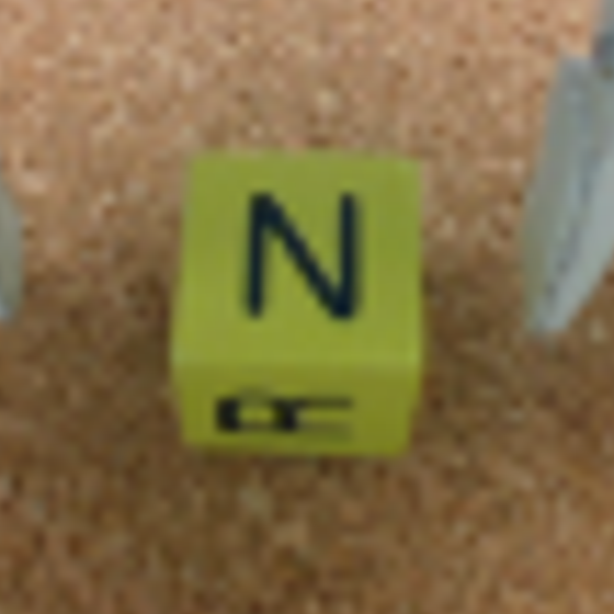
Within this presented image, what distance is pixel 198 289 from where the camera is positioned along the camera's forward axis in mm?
165

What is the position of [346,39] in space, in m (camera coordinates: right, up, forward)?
(0.008, 0.051, 0.228)

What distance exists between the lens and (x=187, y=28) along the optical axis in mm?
229

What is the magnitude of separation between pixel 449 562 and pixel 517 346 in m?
0.038

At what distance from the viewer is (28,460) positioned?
0.189 metres

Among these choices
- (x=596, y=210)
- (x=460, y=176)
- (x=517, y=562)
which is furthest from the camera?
(x=460, y=176)

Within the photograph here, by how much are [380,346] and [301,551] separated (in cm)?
3.9

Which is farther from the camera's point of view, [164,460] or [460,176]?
[460,176]

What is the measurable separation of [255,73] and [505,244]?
0.189ft

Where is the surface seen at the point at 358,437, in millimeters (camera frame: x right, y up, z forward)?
(8, -20, 184)

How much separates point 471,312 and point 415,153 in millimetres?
33

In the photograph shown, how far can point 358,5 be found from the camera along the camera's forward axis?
0.761ft

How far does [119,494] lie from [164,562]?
1.3cm

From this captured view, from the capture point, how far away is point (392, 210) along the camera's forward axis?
171mm

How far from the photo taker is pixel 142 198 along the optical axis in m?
0.211

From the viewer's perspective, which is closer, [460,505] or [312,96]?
[460,505]

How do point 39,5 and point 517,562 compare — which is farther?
point 39,5

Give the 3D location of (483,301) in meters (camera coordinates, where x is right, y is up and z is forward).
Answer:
(0.030, 0.001, 0.202)

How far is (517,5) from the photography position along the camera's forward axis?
0.232m

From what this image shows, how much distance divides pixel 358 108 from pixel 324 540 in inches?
3.21

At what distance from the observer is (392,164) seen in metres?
0.174

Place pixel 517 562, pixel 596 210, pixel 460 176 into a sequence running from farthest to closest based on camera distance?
pixel 460 176, pixel 517 562, pixel 596 210

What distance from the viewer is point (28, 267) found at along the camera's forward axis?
0.671 ft
